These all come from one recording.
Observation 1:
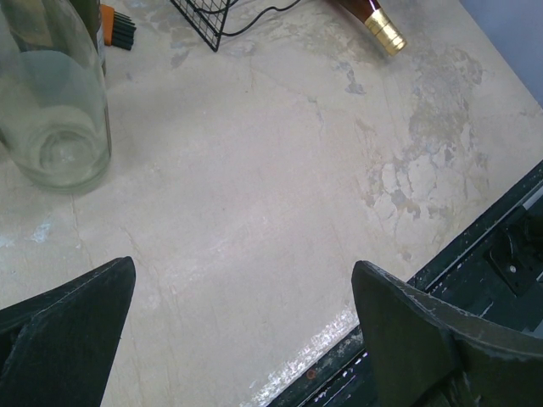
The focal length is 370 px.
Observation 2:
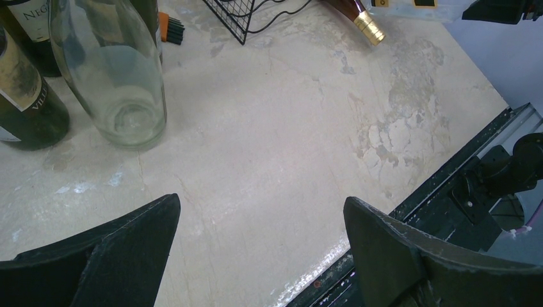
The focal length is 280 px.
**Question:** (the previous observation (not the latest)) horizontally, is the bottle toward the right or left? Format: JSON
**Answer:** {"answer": "left"}

